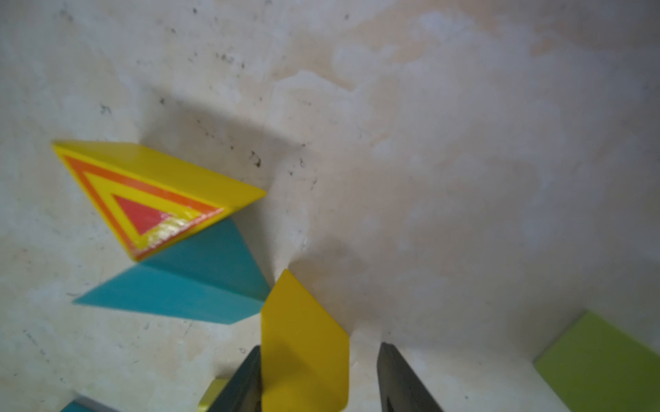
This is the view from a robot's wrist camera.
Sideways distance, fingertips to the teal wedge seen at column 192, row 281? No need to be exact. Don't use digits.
Left: four centimetres
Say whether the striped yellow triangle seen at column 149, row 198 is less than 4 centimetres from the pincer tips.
No
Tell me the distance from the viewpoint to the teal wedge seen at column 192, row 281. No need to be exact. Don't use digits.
Seven centimetres
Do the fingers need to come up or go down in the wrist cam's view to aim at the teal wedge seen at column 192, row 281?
Up
